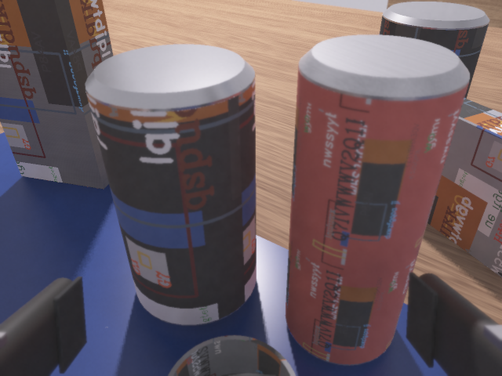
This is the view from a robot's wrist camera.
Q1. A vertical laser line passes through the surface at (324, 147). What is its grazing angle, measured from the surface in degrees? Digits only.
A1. 0

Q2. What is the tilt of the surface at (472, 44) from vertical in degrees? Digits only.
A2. 0

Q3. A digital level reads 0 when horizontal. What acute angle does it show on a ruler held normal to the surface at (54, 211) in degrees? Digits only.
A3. 90

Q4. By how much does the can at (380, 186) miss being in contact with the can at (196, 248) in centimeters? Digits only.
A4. 1.9

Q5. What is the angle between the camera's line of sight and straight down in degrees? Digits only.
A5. 55

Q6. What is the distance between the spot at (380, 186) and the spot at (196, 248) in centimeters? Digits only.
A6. 8.2

